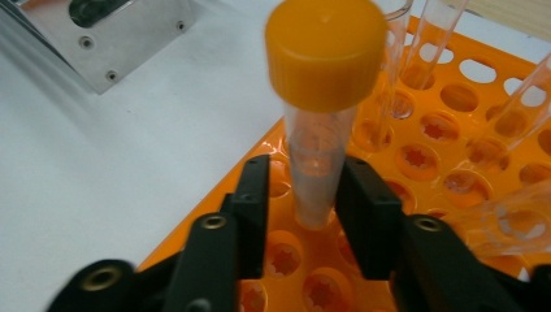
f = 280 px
Question: What's the distance to the orange-capped tube at (321,103) from the camera position?
Answer: about 4.4 cm

Question: Would you say point (213,98) is behind point (472,126), depth-wise, from the camera's view? True or false?
Answer: true

Question: How far does the orange rack at (468,150) sit from point (365,261)?
Answer: about 8.7 cm

